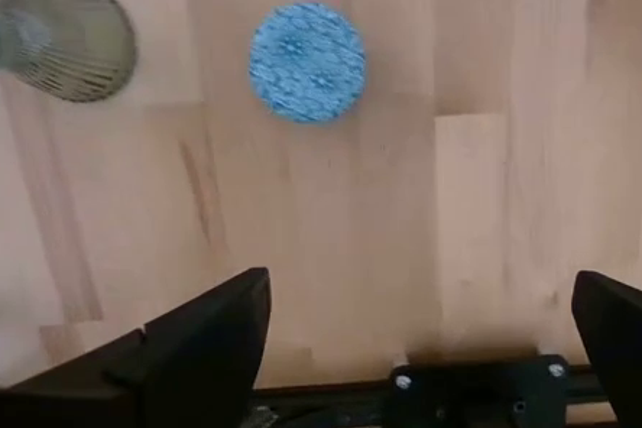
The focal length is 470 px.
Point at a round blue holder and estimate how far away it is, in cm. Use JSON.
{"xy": [307, 70], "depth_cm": 24.4}
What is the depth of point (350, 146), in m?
0.296
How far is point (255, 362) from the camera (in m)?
0.096
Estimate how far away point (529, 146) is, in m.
0.300
